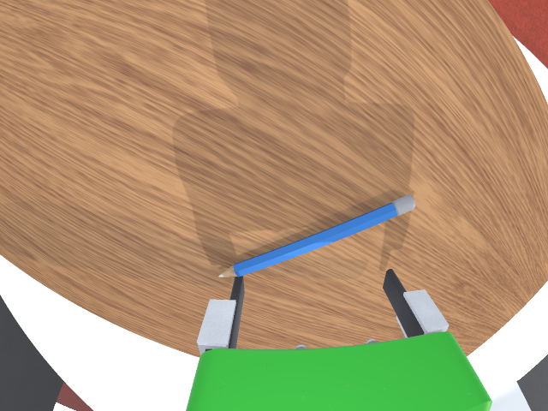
the point at (384,310) along-axis offset from fingertips (mm) ... 19
the point at (306,269) along-axis offset from fingertips (mm) ... 5
the point at (111,375) along-axis offset from fingertips (mm) ... 26
end effector line-up move for the point at (306,269) (mm; positive means right and down) ... [-7, -9]
TCP correction for the point at (384,310) (mm; positive means right and down) ... [71, 50]
